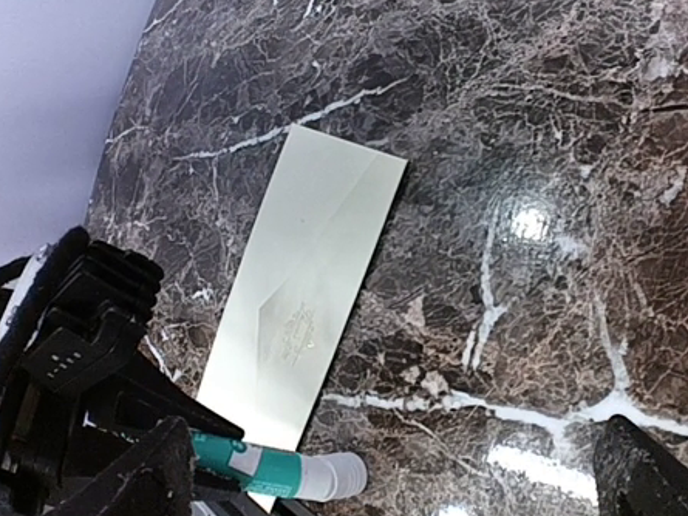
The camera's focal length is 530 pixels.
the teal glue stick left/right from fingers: 2 inches left.
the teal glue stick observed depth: 8 inches.
